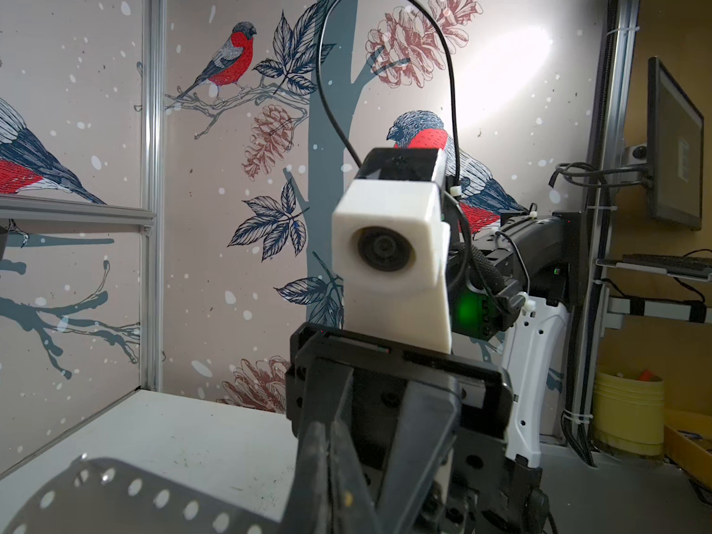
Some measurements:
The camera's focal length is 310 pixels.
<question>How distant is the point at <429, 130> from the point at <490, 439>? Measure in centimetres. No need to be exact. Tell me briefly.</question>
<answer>~64 cm</answer>
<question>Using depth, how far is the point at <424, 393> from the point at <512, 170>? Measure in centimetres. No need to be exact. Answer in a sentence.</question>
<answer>I get 68 cm.</answer>
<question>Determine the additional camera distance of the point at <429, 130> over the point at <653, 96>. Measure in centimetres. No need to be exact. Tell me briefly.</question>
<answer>Just about 18 cm.</answer>
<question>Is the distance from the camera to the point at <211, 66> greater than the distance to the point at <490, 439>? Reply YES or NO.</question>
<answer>YES</answer>
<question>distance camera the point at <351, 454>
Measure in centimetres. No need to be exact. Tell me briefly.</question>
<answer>Close to 8 cm.</answer>
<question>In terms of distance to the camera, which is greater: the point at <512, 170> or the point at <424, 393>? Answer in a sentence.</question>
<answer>The point at <512, 170> is further away.</answer>
